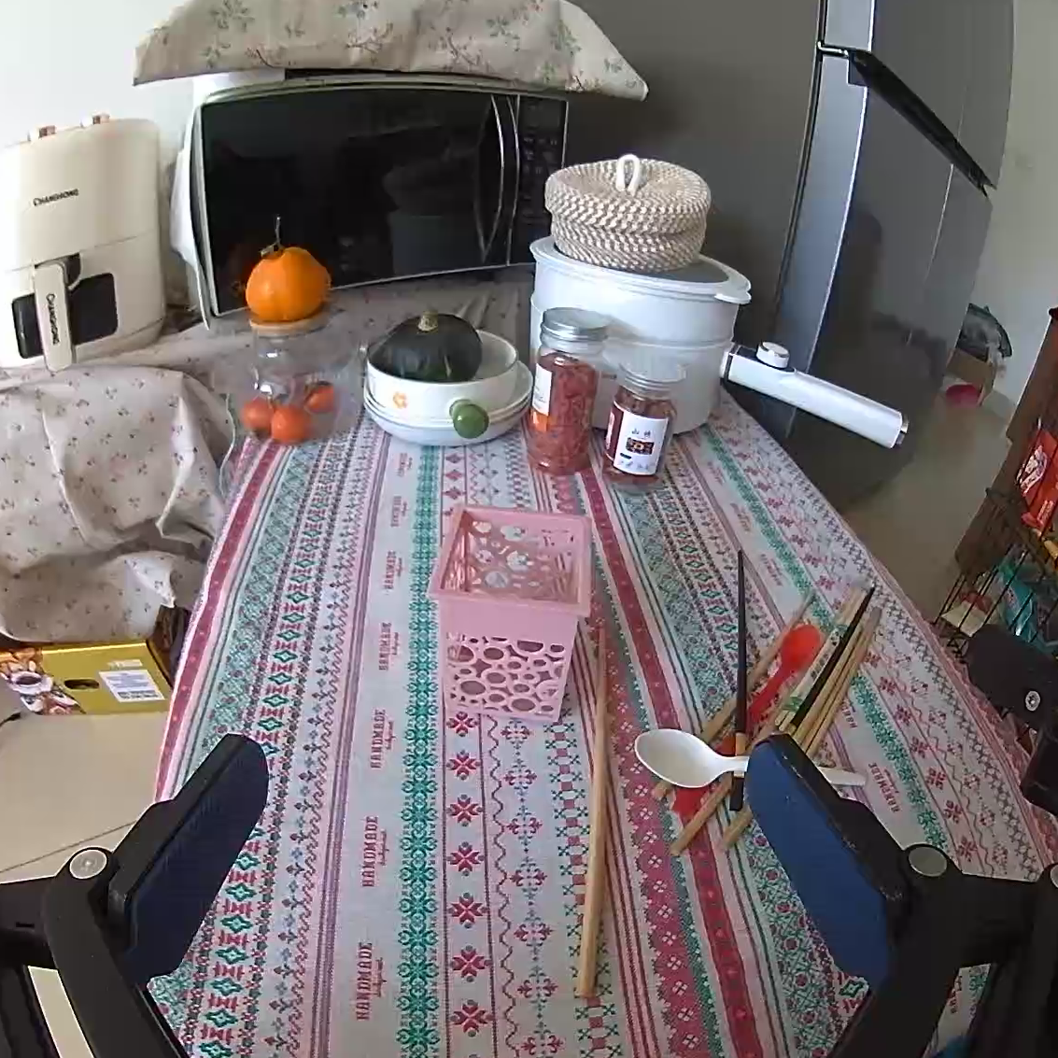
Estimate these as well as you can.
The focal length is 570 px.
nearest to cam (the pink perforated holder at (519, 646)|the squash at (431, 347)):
the pink perforated holder
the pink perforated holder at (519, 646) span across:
69 mm
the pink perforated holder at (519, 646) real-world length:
118 mm
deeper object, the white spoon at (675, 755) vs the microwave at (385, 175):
the microwave
